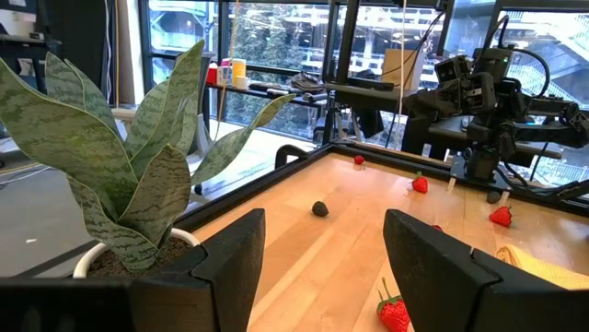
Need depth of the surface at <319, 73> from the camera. 3508 millimeters
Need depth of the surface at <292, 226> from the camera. 460 millimeters
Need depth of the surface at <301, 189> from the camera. 588 millimeters
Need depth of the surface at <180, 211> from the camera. 225 millimeters
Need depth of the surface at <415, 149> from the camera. 1095 millimeters
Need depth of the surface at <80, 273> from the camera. 219 millimeters
